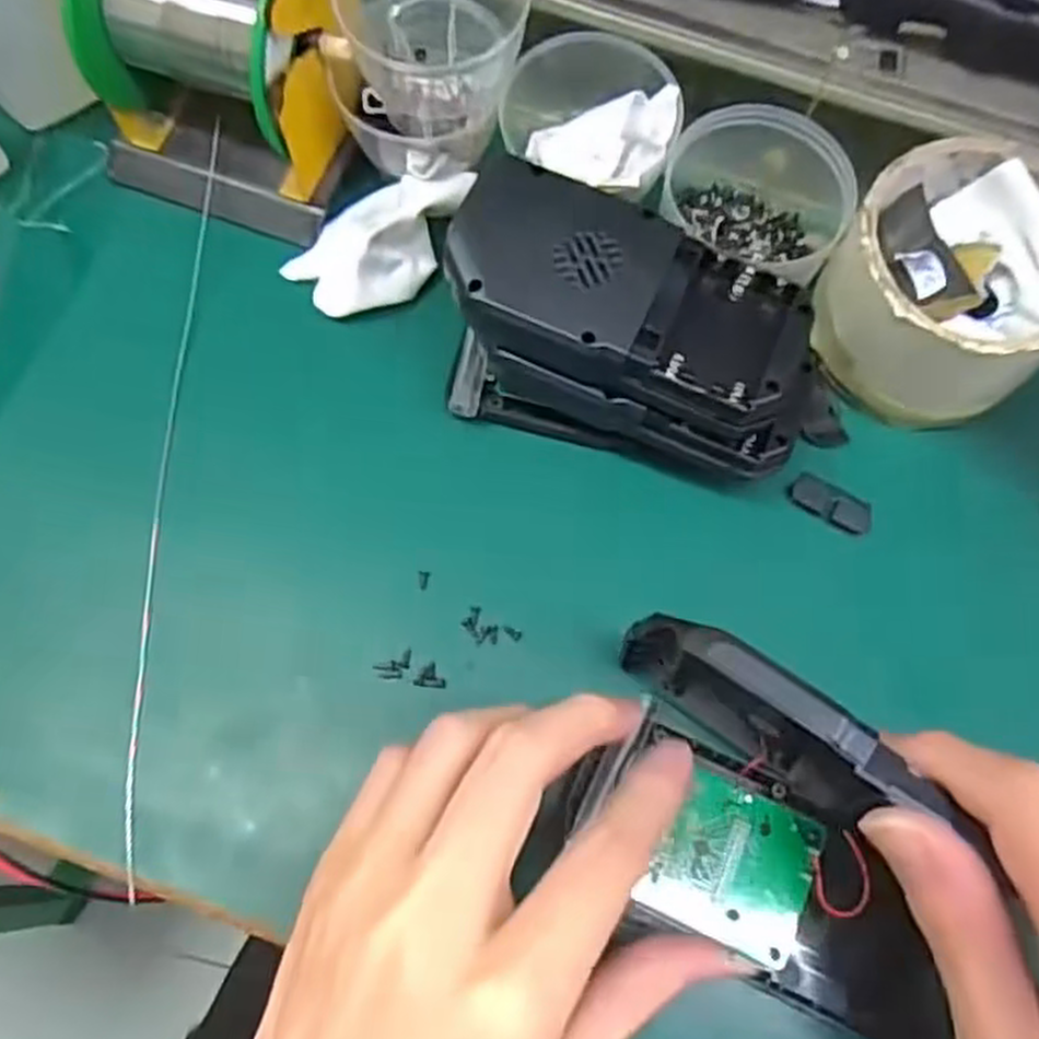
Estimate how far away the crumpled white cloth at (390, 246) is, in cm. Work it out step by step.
Opposite edges: (320, 313), (472, 171)
Real size: about 7.7 cm
Size in pixels = sqrt((472 - 320)^2 + (313 - 171)^2) = 208 px
Focal length: about 880 px
Distance = focal length * real size / size in pixels = 880 * 7.7 / 208 = 32.6 cm
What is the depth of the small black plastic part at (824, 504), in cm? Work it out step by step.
Opposite edges: (790, 483), (871, 527)
Real size: about 3.3 cm
Size in pixels = sqrt((871 - 790)^2 + (527 - 483)^2) = 92 px
Distance = focal length * real size / size in pixels = 880 * 3.3 / 92 = 31.6 cm
